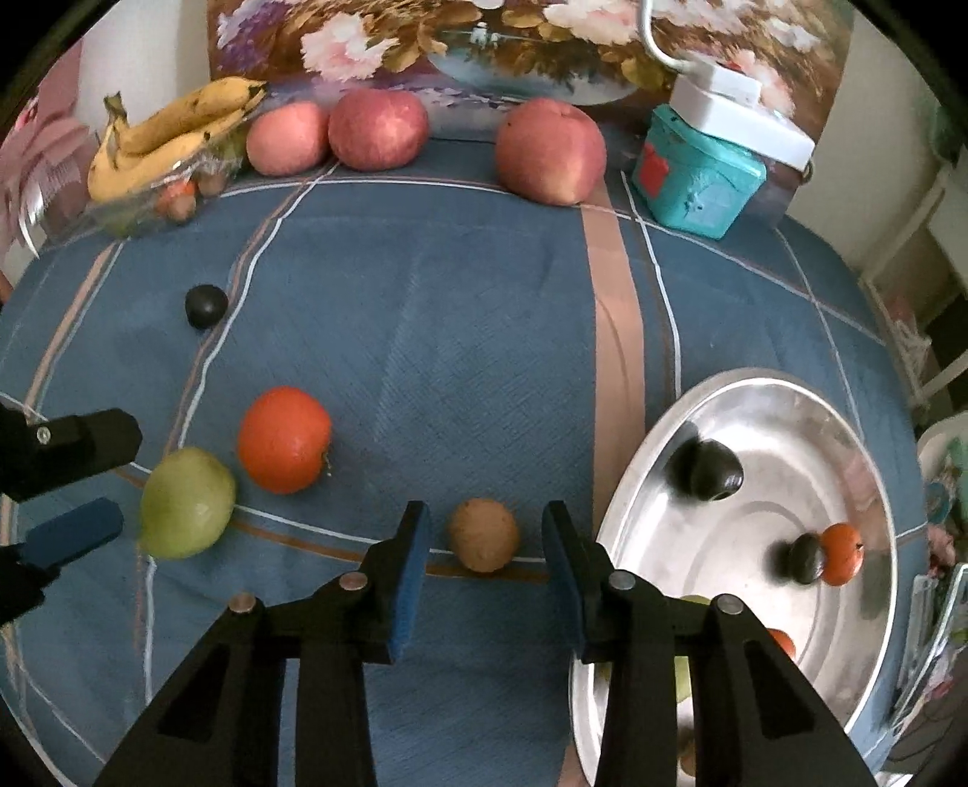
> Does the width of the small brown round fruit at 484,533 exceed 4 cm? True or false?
False
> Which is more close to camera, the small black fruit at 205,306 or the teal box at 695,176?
The small black fruit
